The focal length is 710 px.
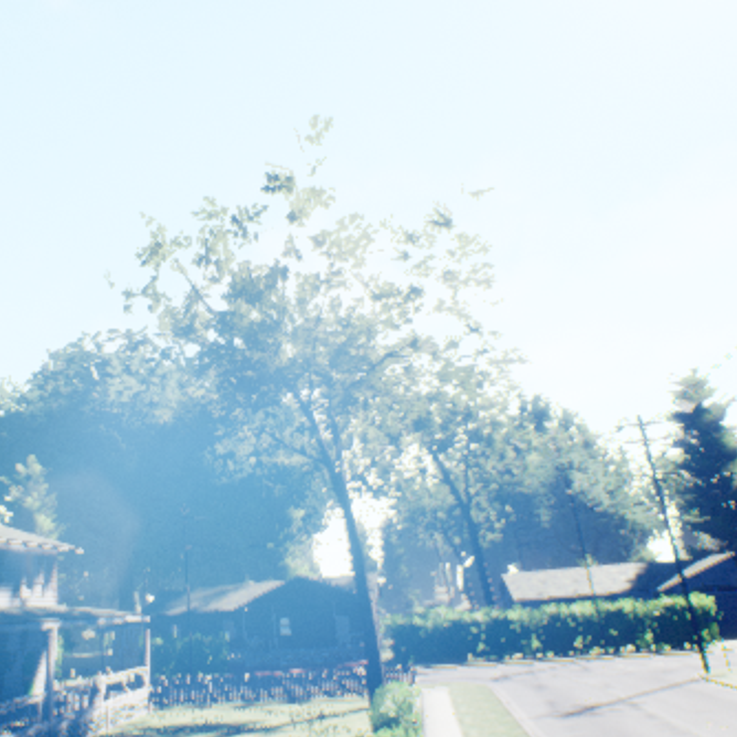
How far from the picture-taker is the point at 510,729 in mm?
23843

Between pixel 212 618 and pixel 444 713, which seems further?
pixel 212 618

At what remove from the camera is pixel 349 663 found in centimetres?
5329

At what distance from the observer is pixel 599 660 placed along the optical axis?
44.7 m

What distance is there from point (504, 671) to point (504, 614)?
9136 millimetres

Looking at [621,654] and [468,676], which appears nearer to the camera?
[468,676]

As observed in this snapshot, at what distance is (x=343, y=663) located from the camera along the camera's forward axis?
176 feet

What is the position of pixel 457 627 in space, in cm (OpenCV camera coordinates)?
(546, 1768, 5000)

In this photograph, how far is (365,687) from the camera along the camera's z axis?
121ft

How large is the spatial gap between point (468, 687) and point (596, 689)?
5.55 meters

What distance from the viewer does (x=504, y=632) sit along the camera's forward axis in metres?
49.7

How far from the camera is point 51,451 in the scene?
7395 cm

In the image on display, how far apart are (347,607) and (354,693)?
91.0ft

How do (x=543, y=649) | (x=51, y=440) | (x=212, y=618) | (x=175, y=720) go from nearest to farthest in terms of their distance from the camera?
(x=175, y=720), (x=543, y=649), (x=212, y=618), (x=51, y=440)

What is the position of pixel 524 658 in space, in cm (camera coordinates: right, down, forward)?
(922, 1848, 4757)

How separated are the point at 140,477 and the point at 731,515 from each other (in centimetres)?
6007

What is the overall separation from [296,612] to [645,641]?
2699 cm

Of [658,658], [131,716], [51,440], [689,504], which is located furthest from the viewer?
[689,504]

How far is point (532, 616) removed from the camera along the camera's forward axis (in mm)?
49898

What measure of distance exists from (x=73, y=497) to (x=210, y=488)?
15312 mm

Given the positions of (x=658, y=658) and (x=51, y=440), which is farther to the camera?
(x=51, y=440)

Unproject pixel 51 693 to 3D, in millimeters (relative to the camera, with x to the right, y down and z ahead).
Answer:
(-11398, 11741, 23610)

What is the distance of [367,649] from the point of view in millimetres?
31661
